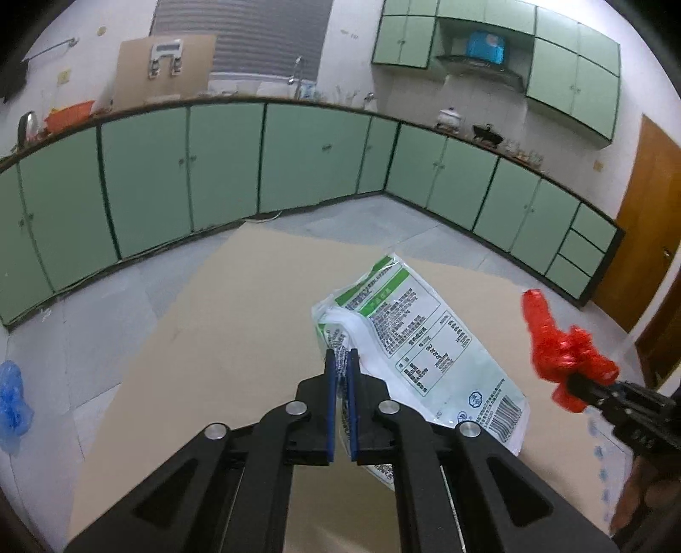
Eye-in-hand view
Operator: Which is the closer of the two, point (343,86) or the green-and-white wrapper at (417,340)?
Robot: The green-and-white wrapper at (417,340)
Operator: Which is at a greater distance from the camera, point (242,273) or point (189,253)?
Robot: Point (189,253)
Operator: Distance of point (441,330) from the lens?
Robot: 5.8 in
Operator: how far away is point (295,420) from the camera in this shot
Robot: 2.7 in
